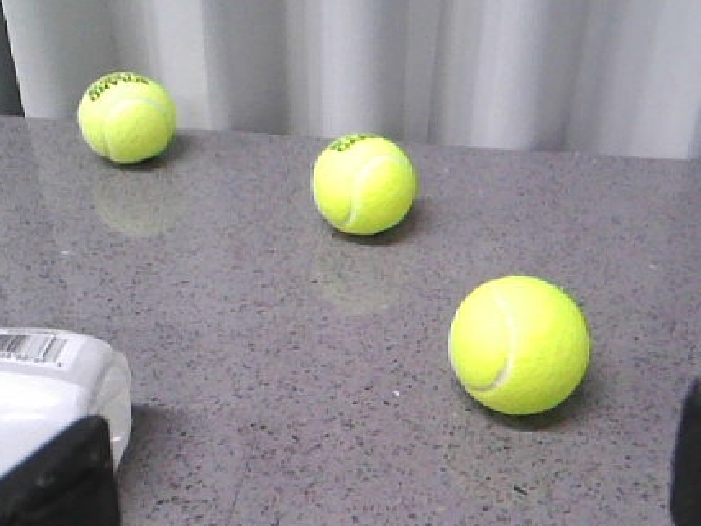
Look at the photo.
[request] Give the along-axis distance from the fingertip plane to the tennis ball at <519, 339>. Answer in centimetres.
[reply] 23.3 cm
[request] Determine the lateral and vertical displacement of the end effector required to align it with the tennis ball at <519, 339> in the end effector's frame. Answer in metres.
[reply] right: 0.059 m, down: 0.100 m
